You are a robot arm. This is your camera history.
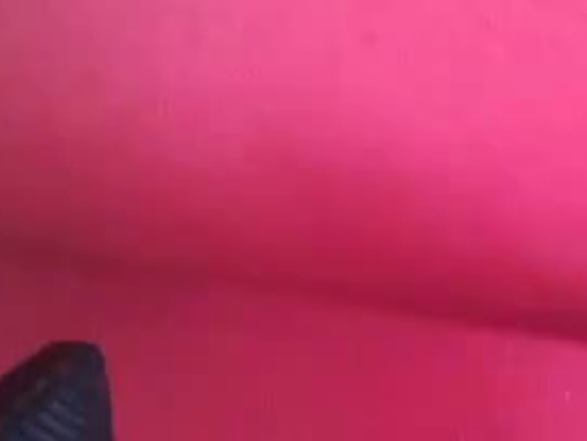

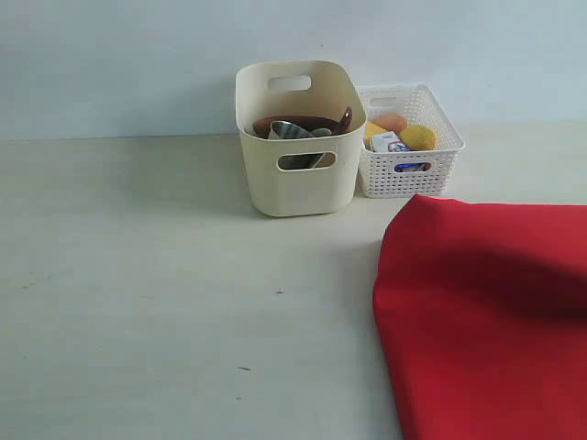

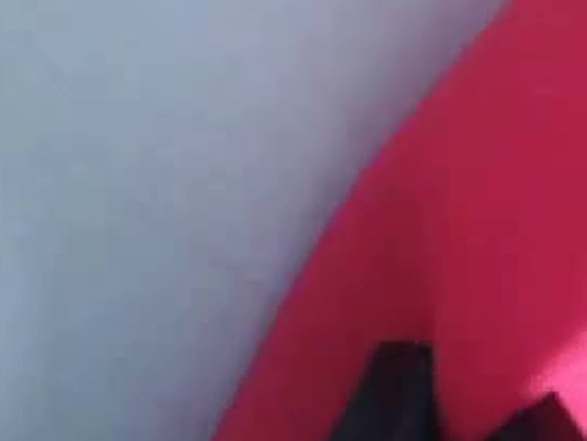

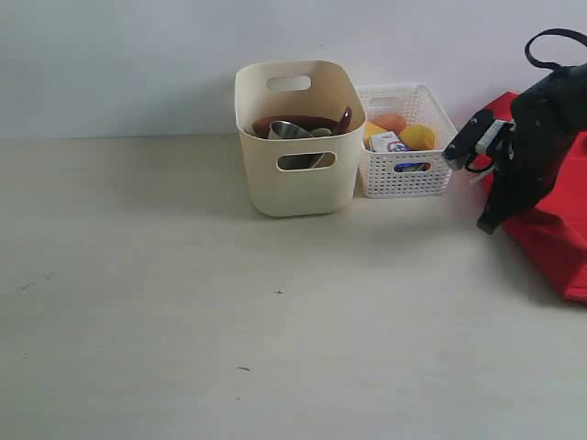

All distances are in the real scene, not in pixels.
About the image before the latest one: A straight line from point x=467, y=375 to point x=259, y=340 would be 4.5cm long.
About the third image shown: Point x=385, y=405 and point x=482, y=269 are 3.4cm apart.
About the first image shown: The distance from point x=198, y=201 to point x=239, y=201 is 0.8cm.
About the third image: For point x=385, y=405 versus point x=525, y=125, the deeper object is point x=525, y=125.
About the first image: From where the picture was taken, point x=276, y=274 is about 20.3cm away.
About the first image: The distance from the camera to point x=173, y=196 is 20.4cm.
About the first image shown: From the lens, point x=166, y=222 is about 20.6cm away.
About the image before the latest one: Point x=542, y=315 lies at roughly 12.9cm from the camera.
